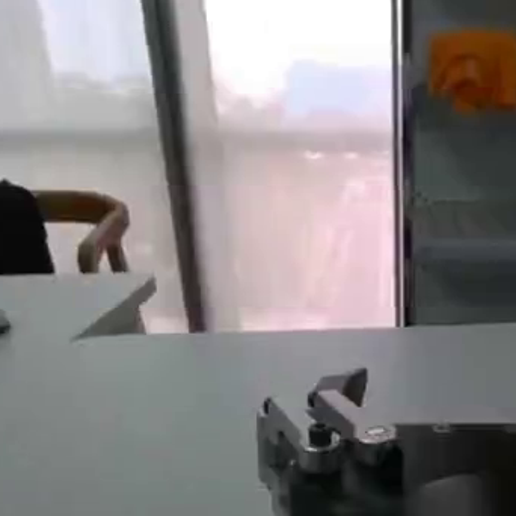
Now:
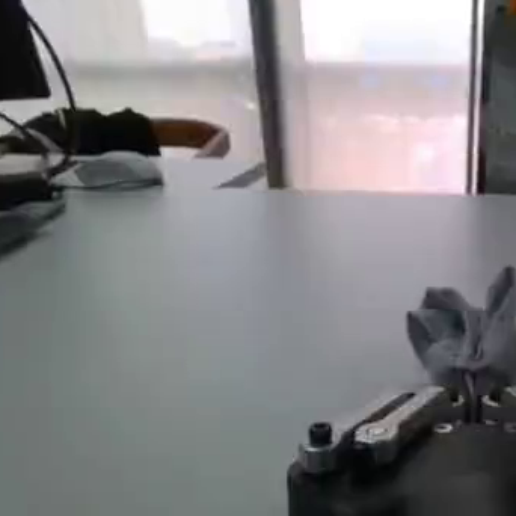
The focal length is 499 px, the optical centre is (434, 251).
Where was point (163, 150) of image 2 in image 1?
[49, 226]
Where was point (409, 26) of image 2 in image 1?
[328, 90]
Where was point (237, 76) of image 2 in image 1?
[140, 140]
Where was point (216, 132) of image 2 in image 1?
[112, 207]
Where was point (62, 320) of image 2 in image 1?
out of view
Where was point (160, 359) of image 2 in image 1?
out of view
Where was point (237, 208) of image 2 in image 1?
[99, 382]
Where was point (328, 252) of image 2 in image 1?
[205, 472]
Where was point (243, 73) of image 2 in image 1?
[147, 136]
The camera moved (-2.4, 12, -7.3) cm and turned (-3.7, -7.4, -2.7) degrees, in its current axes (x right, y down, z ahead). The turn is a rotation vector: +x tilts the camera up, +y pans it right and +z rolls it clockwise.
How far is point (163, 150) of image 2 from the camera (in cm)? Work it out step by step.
Match in image 1: (49, 226)
Lens distortion: small
With the camera's turn undone = (49, 226) rotated by (3.7, 7.4, 2.7) degrees = (143, 182)
Parallax in y = 182 - 150 = 32 px
Pixels from centre = 182 - 251 = -69 px
Depth = (focal length * move down - pixels from centre * move ahead) / parallax = (499 * 12 - (-69) * (-7.3)) / 32 = (5988 - 503.7) / 32 = 5484.3 / 32 = 171.4 cm
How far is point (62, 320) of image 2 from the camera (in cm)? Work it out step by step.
Match in image 1: out of view, so can't triangulate
Depth by eye ≈ 32.0 cm
